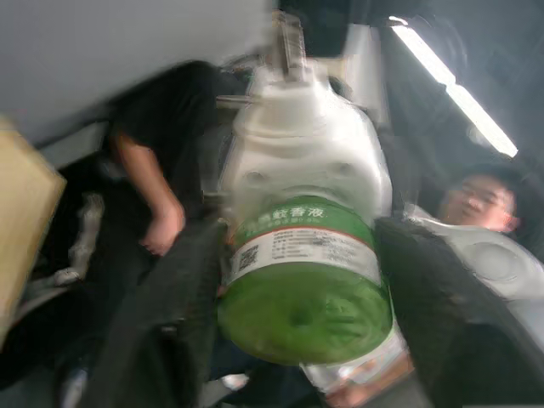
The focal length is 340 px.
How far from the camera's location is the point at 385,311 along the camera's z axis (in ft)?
0.261

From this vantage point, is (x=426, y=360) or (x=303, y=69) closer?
(x=426, y=360)

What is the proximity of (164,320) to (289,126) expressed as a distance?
0.202 feet

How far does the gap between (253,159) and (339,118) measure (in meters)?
0.029

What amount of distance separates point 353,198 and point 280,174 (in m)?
0.022

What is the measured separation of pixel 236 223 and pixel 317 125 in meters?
0.037

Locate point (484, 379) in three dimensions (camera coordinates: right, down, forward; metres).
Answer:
(0.039, 0.032, 0.059)

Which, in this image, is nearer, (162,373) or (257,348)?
(162,373)

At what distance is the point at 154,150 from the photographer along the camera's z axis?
3.068 ft

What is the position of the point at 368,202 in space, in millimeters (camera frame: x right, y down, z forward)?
(29, 0, 98)

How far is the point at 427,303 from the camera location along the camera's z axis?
0.068 m

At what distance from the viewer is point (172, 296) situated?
0.065m

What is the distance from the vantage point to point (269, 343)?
8.7cm

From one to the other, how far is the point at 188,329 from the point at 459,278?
0.053 m

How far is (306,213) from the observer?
0.086 metres

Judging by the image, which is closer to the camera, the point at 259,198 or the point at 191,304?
the point at 191,304

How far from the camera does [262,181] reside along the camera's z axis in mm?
96

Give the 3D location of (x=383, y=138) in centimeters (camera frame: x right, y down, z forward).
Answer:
(4.5, -2.5, 13.1)

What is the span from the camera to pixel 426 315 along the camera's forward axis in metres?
0.068

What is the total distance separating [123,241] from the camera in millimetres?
879
